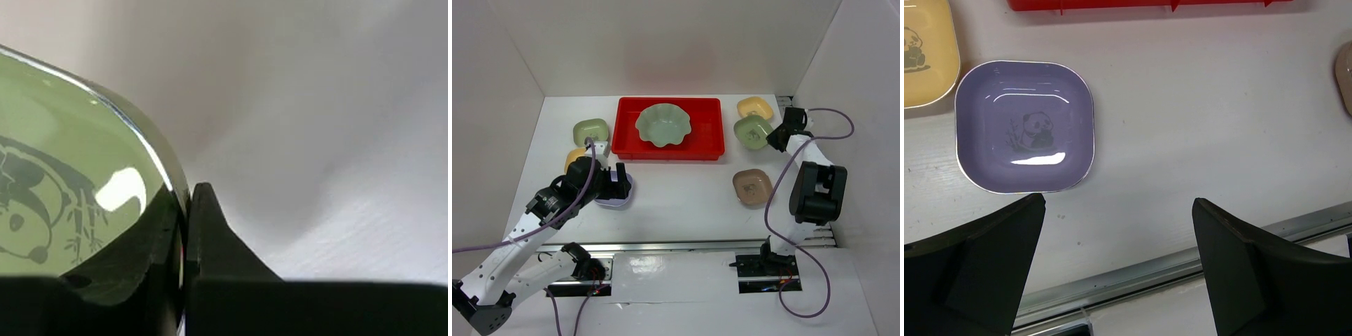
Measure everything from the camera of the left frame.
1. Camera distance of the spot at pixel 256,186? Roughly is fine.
0.24 m
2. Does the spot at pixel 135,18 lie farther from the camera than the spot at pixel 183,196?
yes
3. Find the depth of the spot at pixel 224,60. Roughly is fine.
0.22 m
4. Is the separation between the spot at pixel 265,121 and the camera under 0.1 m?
no
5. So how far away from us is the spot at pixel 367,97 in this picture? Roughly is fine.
0.21 m
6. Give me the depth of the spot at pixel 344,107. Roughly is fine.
0.21 m
